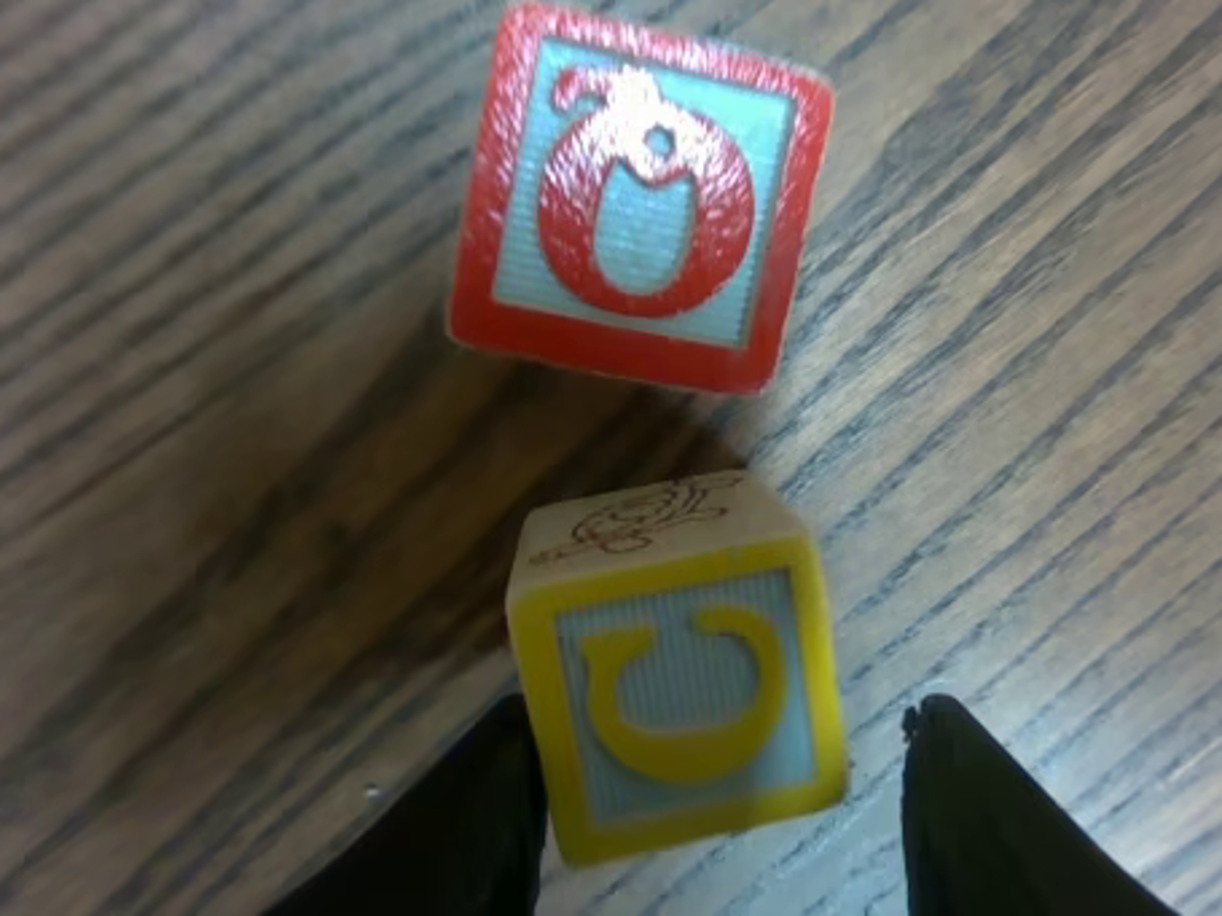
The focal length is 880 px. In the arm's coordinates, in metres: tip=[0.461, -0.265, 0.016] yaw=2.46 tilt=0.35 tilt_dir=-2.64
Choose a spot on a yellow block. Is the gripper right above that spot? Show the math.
Yellow block: pixel (678, 689)
Where the gripper would land: (705, 743)
Offset right in the picture ≈ -0.004 m
Offset up in the picture ≈ 0.012 m
Picture right, in the arm's axes = (cos(yaw), sin(yaw)) = (cos(2.46), sin(2.46)) = (-0.777, 0.630)
Picture up, in the arm's axes = (-sin(yaw), cos(yaw)) = (-0.630, -0.777)
Move = offset right × picture right + offset up × picture up = -0.004 × (-0.777, 0.630) + 0.012 × (-0.630, -0.777) = (-0.004, -0.012) m
New position = tip + move = (0.461, -0.265) + (-0.004, -0.012) = (0.457, -0.277) m
Distance to move = √((-0.004)² + (-0.012)²) = 0.013 m
Lined up (within 0.02 m)? 0.013 < 0.02, so yes
